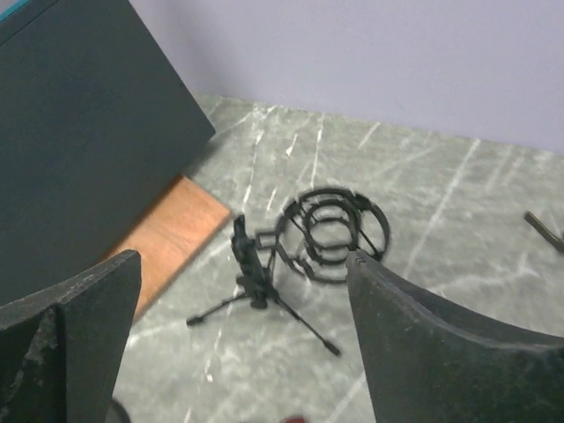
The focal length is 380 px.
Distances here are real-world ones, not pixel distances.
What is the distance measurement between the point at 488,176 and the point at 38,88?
0.603 meters

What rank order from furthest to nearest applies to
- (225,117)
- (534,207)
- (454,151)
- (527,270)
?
(225,117)
(454,151)
(534,207)
(527,270)

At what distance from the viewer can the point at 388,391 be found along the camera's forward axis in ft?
0.343

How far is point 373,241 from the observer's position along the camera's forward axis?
540 mm

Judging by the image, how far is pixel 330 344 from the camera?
479mm

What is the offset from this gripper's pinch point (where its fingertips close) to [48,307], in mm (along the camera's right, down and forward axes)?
(-38, 4, -65)

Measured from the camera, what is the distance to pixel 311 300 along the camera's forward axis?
20.16 inches

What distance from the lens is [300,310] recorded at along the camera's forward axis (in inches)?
19.97

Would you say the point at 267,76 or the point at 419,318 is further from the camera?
the point at 267,76

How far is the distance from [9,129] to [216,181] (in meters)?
0.291

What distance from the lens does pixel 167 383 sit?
0.480 m

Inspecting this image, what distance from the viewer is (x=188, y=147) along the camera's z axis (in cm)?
59.0

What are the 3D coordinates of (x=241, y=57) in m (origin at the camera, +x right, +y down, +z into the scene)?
(-0.067, -0.248, 0.612)

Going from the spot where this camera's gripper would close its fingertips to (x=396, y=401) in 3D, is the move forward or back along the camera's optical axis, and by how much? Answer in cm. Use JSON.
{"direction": "back", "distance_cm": 5.0}

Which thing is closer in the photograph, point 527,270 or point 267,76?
point 527,270

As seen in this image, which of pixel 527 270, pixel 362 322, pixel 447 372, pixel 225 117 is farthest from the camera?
pixel 225 117

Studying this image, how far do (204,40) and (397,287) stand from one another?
1.975 feet

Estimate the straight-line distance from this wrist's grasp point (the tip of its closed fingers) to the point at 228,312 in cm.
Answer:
39.0

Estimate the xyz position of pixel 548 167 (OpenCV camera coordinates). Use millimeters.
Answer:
(377, -62, 564)

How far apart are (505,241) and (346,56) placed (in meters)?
0.331

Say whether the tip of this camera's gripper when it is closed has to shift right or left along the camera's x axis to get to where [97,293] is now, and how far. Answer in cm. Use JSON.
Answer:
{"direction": "left", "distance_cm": 3.7}

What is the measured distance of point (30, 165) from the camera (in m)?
0.437

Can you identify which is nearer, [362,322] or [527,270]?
[362,322]

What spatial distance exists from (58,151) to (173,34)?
286 millimetres

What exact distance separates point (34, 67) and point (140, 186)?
0.663ft

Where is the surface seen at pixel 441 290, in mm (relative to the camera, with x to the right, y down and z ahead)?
(202, 100, 501)

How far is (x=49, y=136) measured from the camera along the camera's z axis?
442mm
